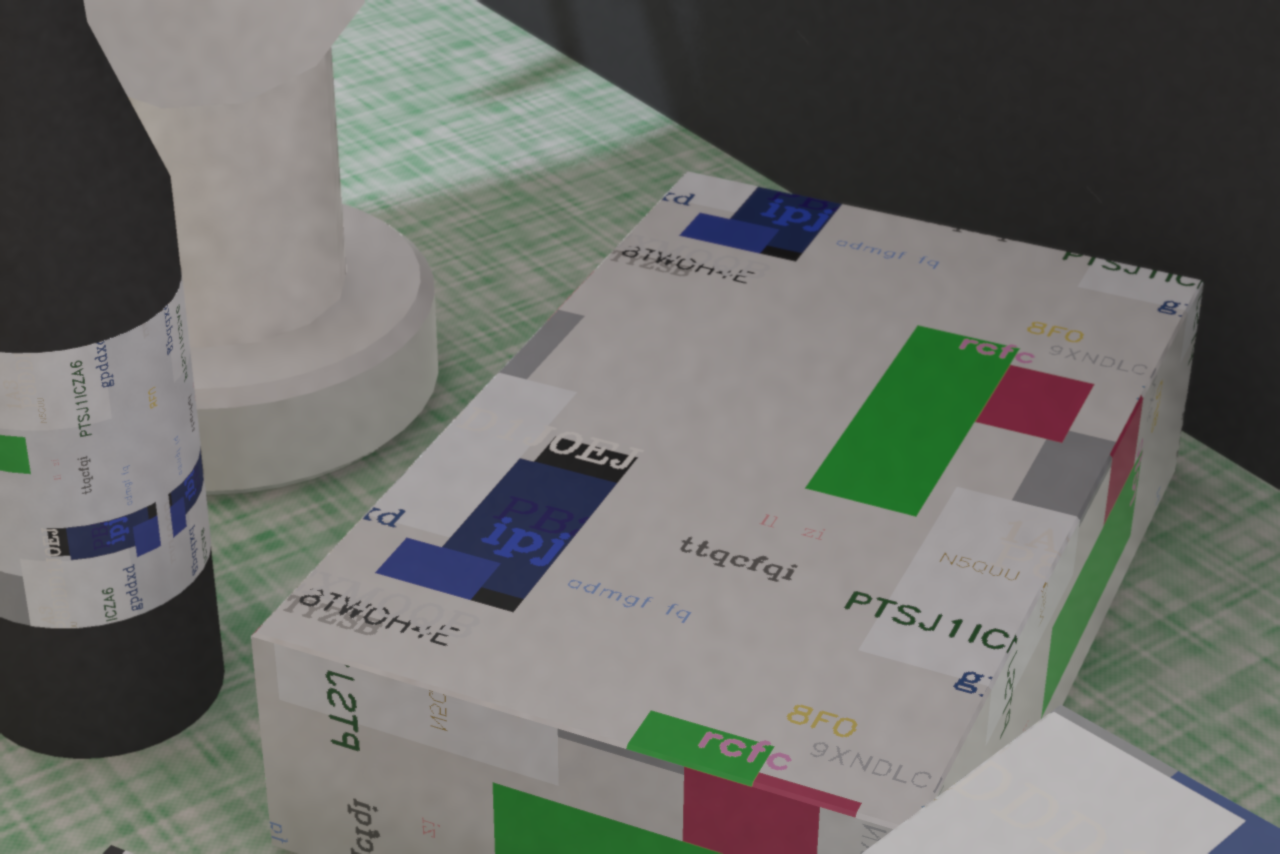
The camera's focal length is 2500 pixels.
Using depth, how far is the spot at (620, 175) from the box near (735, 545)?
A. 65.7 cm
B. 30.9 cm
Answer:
B.
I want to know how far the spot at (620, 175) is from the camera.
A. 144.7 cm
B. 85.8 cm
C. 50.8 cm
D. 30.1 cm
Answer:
B.
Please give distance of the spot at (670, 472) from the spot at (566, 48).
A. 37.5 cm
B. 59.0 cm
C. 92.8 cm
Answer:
A.
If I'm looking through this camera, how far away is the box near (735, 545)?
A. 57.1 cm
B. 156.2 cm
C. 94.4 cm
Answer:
A.
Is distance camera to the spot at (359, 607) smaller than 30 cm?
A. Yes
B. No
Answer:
B.
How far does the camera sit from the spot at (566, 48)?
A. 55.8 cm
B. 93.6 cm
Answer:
B.
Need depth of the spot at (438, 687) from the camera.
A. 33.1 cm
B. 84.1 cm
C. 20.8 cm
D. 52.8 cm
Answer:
D.
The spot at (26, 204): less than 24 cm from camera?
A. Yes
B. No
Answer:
B.
